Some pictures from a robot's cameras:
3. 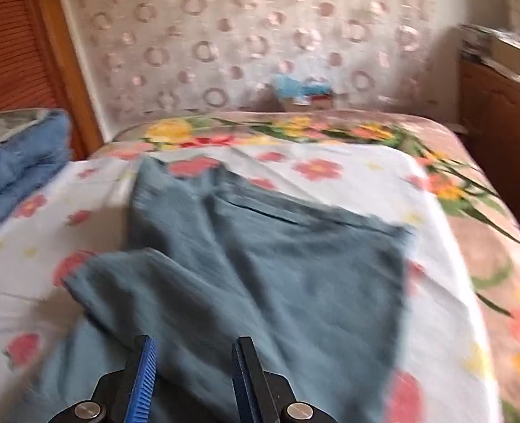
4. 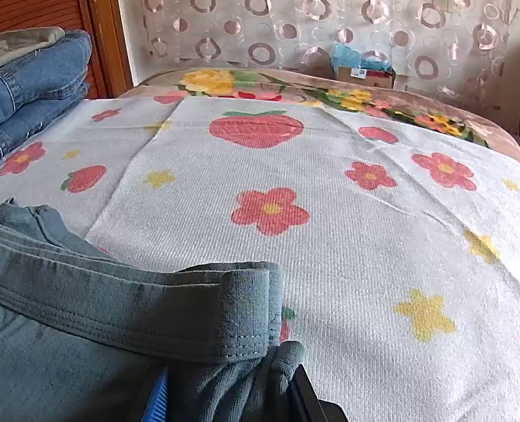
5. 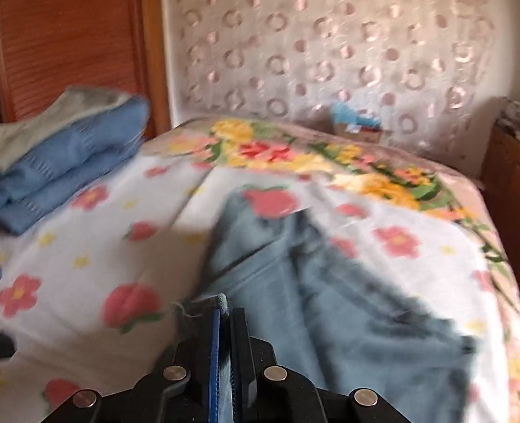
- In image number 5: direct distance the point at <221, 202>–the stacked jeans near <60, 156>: 8.7 inches.
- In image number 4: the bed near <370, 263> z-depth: 6.6 inches.
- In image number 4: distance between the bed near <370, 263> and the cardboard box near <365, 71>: 66.7 inches.
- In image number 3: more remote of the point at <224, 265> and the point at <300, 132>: The point at <300, 132>.
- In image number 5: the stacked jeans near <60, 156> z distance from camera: 11.9 inches.
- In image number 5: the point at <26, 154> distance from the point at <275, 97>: 73.6 inches.
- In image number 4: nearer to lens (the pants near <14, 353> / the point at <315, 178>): The pants near <14, 353>.
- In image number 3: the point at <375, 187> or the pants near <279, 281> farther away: The point at <375, 187>.
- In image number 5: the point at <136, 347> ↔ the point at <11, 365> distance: 3.3 inches.
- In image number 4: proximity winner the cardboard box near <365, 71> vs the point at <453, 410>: The point at <453, 410>.
